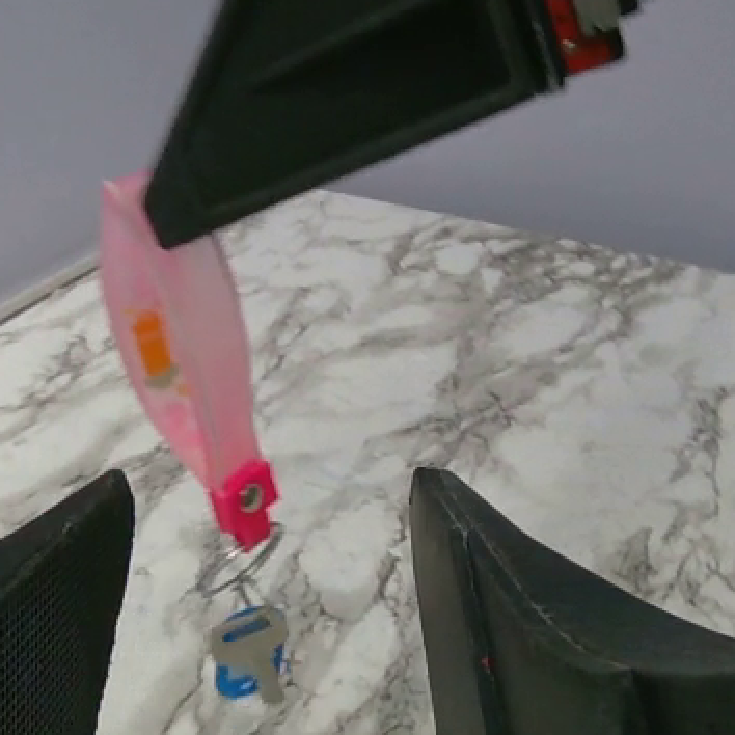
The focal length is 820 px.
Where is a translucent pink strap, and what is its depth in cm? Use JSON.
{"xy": [183, 343], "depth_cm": 17.9}
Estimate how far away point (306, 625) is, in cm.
39.0
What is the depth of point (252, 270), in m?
0.690
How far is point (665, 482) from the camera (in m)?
0.447
